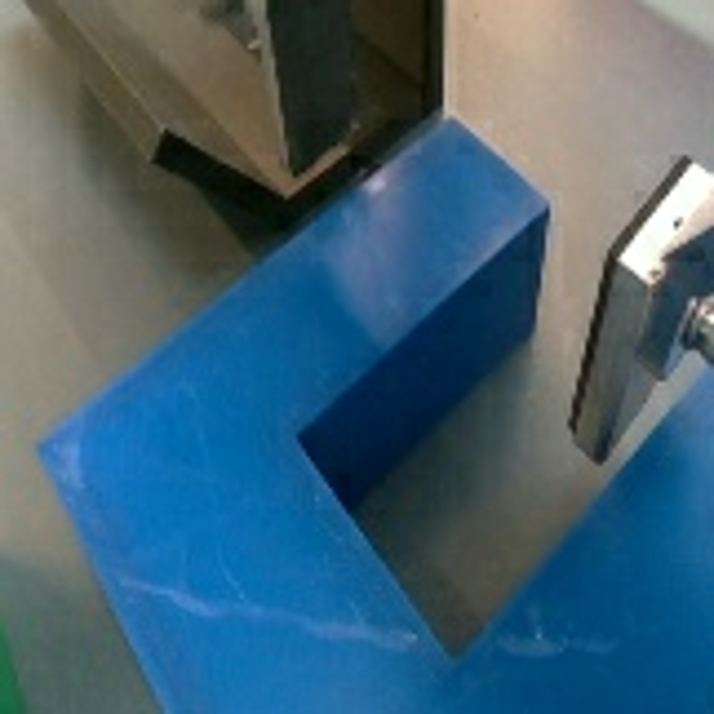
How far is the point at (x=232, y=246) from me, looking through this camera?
The point at (x=232, y=246) sits about 187 mm away.
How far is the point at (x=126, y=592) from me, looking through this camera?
The point at (x=126, y=592) sits about 109 mm away.
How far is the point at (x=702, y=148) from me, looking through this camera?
The point at (x=702, y=148) sits about 189 mm away.
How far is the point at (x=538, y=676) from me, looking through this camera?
The point at (x=538, y=676) sits about 96 mm away.
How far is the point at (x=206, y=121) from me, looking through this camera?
The point at (x=206, y=121) sits about 189 mm away.
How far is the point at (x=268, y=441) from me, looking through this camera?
The point at (x=268, y=441) sits about 120 mm away.
